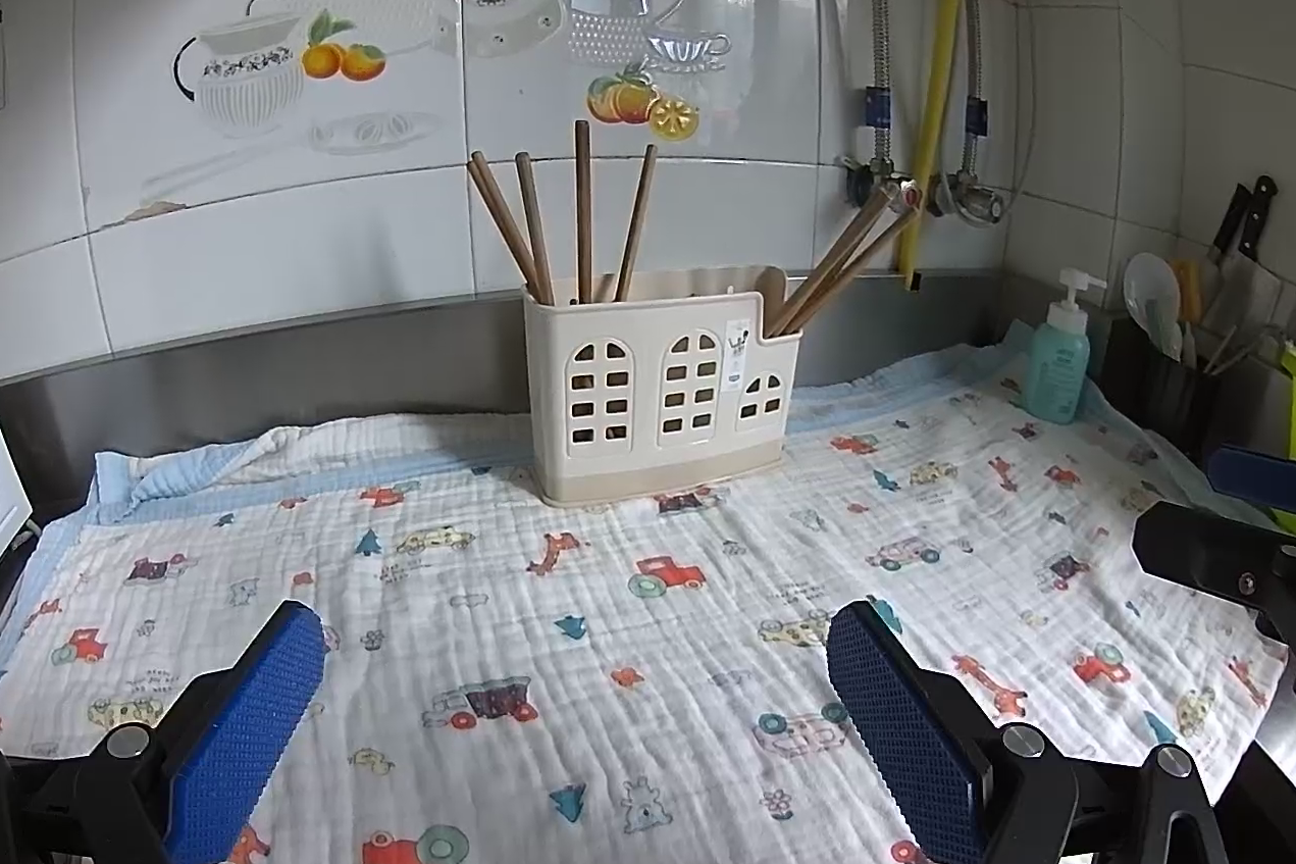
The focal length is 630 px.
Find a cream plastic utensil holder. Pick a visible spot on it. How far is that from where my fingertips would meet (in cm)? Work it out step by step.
Where the fingertips would meet: at (574, 593), depth: about 13.1 cm
Cream plastic utensil holder: at (667, 389), depth: about 40.9 cm
Ahead = object depth - fingertip depth = 40.9 - 13.1 = 27.8 cm
Right of the fingertips: about 6.0 cm
Down from the fingertips: about -6.1 cm
Distance = sqrt(ahead^2 + right^2 + down^2) = sqrt(27.8^2 + 6.0^2 + (-6.1)^2) = 29.1 cm
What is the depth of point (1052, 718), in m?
0.231
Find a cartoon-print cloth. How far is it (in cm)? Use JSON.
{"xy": [576, 821], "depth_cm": 22.3}
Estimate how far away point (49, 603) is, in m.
0.311
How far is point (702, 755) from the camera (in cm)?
25.1
